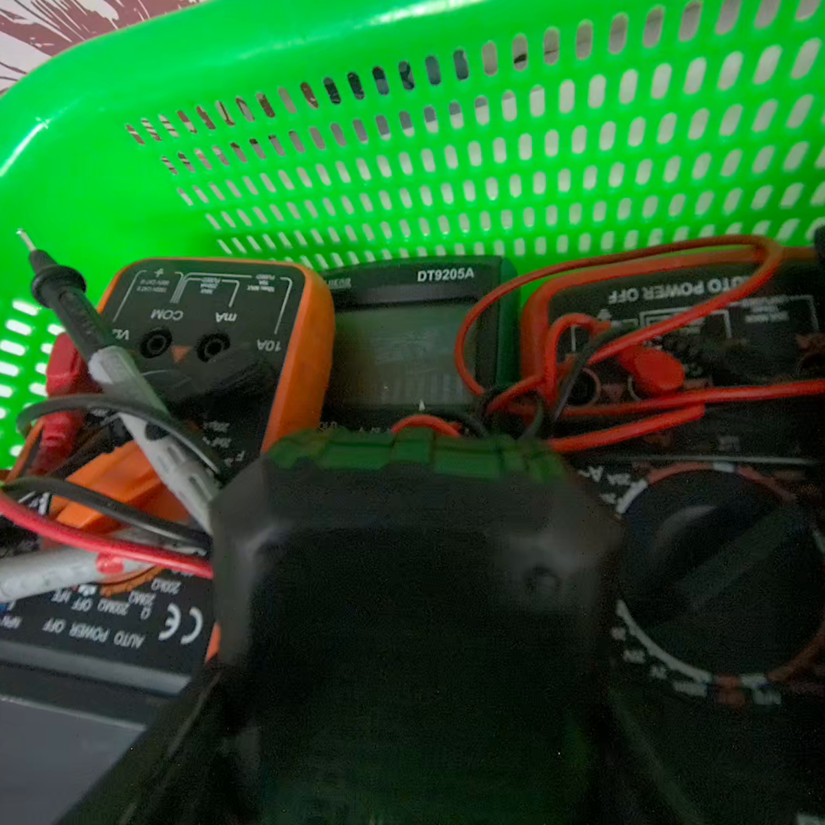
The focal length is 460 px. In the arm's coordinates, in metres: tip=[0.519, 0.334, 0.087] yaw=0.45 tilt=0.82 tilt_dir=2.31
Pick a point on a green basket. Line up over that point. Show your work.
Green basket: at (324, 135)
Where the gripper would land: (405, 672)
Gap right in the image ≈ -0.026 m
Gap up in the image ≈ 0.137 m
Image right, in the arm's axes = (cos(yaw), sin(yaw)) = (cos(0.45), sin(0.45)) = (0.900, 0.435)
Image up, in the arm's axes = (-sin(yaw), cos(yaw)) = (-0.435, 0.900)
Move = gap right * image right + gap up * image up = -0.026 * (0.900, 0.435) + 0.137 * (-0.435, 0.900) = (-0.083, 0.112) m
Target = tip + move = (0.519, 0.334) + (-0.083, 0.112) = (0.436, 0.446) m
Length of the move = sqrt((-0.083)^2 + 0.112^2) = 0.139 m
Lined up before moving (within 0.02 m)? 0.139 >= 0.02, so no
